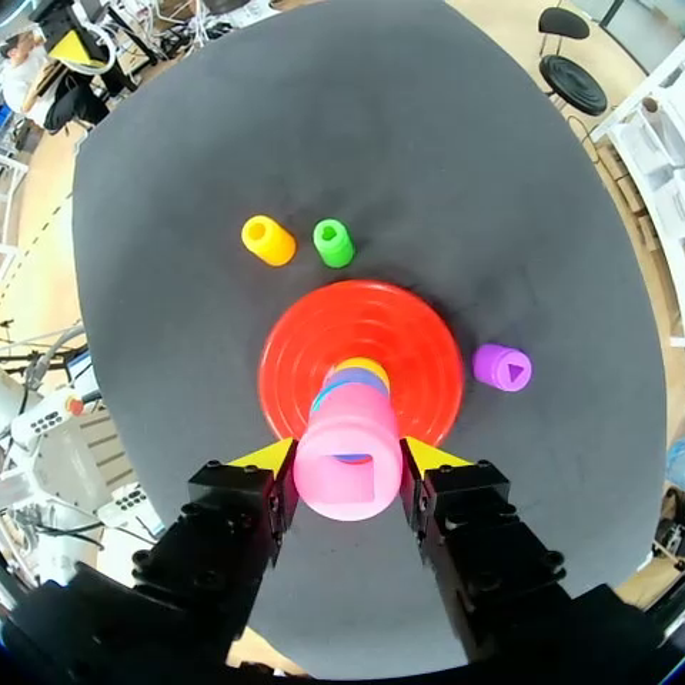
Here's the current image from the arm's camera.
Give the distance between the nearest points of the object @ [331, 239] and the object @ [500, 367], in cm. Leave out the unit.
13.1

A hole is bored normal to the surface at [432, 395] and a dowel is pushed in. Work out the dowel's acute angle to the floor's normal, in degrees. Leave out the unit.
3

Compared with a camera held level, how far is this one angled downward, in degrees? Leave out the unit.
84

